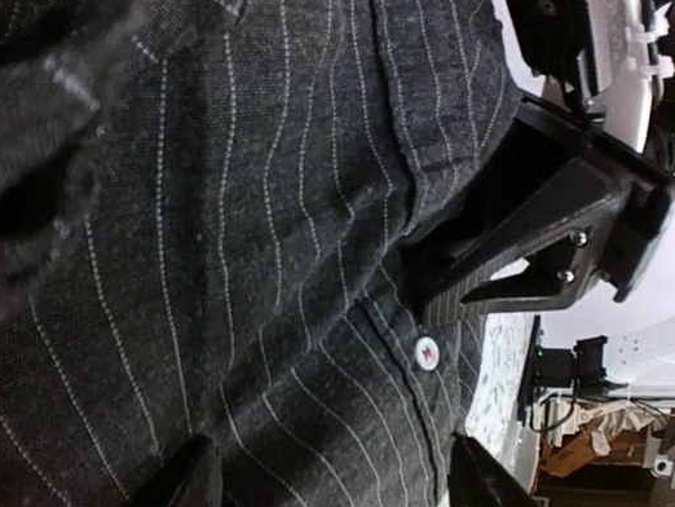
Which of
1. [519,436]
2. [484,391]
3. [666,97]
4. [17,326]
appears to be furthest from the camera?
[519,436]

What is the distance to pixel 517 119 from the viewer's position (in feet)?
0.55

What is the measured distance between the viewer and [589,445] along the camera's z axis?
370.3 centimetres

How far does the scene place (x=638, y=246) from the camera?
5.72 inches

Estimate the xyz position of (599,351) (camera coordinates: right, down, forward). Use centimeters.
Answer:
(37.2, 14.2, 54.4)

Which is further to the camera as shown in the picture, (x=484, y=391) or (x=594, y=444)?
(x=594, y=444)

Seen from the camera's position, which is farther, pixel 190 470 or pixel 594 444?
pixel 594 444

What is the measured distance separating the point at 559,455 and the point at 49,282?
15.958 feet

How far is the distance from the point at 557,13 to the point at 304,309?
120mm

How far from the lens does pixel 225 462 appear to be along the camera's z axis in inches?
4.24

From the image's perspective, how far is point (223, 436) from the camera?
10.6 centimetres

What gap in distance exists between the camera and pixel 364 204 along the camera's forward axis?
14.5 centimetres

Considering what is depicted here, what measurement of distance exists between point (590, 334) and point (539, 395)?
0.640ft

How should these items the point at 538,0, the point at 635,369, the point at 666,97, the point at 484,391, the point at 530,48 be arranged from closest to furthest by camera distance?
the point at 538,0 < the point at 530,48 < the point at 666,97 < the point at 484,391 < the point at 635,369

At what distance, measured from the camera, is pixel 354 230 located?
0.471ft

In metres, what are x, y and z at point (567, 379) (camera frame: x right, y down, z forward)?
(0.345, 0.192, 0.586)

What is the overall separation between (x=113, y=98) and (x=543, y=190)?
0.446ft

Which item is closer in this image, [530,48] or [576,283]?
[530,48]

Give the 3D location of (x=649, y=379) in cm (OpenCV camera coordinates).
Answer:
(65.9, 27.3, 74.9)

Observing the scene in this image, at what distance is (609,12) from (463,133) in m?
0.07

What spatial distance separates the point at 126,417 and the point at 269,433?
0.05 metres

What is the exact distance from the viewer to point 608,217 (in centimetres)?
13.7

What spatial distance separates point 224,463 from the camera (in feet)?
0.35
